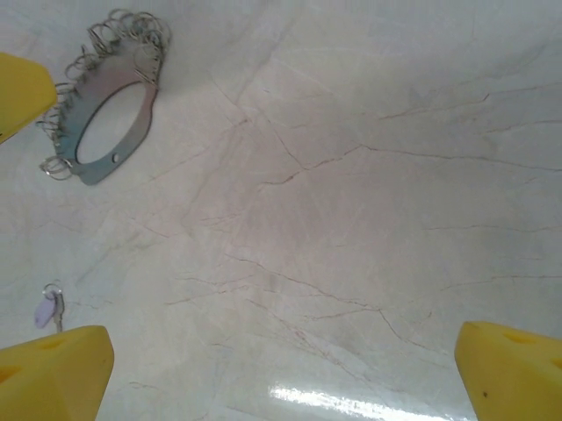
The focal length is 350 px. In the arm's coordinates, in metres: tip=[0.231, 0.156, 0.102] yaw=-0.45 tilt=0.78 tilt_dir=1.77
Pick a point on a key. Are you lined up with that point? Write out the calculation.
Key: at (45, 311)
Where the gripper would land if lowered vertically: (379, 302)
Gap right in the image ≈ -0.339 m
Gap up in the image ≈ -0.028 m
Image right, in the arm's axes = (cos(yaw), sin(yaw)) = (cos(-0.45), sin(-0.45)) = (0.900, -0.435)
Image up, in the arm's axes = (-sin(yaw), cos(yaw)) = (0.435, 0.900)
Move = gap right * image right + gap up * image up = -0.339 * (0.900, -0.435) + (-0.028) * (0.435, 0.900) = (-0.317, 0.122) m
New position = tip + move = (0.231, 0.156) + (-0.317, 0.122) = (-0.086, 0.278) m
Length of the move = sqrt((-0.317)^2 + 0.122^2) = 0.340 m
Lined up (within 0.02 m)? 0.340 >= 0.02, so no
